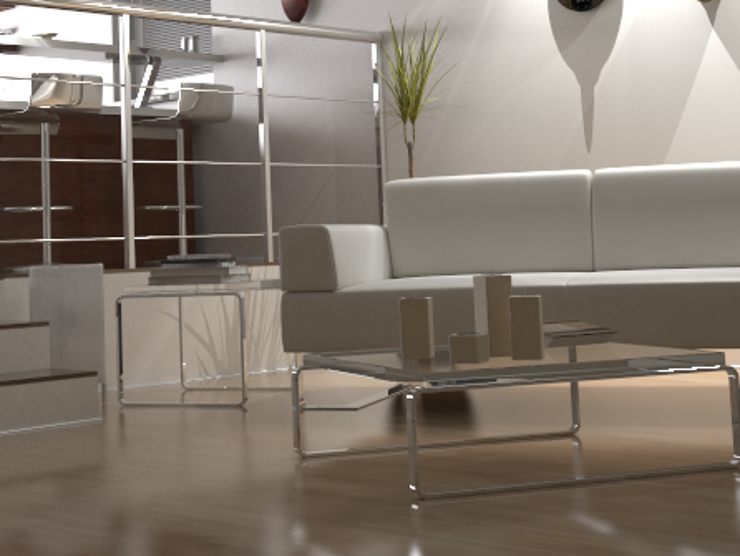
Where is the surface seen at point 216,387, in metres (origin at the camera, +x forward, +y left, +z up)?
(5.43, 0.57, -0.40)

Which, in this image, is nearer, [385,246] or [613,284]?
[613,284]

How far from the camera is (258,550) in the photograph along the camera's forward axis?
2.57 metres

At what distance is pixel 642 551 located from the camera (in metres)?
2.49

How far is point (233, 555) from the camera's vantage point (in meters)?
2.53

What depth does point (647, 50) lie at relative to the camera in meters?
5.83

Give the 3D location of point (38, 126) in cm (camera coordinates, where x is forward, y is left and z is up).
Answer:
(654, 151, 69)

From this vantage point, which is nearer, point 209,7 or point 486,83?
point 486,83

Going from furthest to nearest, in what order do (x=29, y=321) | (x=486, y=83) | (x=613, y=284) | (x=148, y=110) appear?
(x=148, y=110) > (x=486, y=83) > (x=29, y=321) > (x=613, y=284)

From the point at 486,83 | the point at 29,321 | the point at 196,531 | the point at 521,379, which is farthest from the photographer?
the point at 486,83

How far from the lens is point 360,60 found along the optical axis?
6.84 m

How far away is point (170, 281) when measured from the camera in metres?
4.98

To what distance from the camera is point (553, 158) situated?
6.15m

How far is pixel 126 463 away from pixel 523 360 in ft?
3.42

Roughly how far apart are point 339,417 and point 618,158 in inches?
80.8

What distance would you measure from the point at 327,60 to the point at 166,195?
1131mm

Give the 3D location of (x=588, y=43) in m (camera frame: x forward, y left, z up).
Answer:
(6.01, -0.90, 0.97)

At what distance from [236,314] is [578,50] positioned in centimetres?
179

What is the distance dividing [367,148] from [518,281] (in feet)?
8.35

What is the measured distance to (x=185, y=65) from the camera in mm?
7536

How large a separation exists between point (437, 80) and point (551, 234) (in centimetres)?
179

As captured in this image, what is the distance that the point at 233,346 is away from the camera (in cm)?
601

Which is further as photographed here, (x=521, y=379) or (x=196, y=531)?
(x=521, y=379)
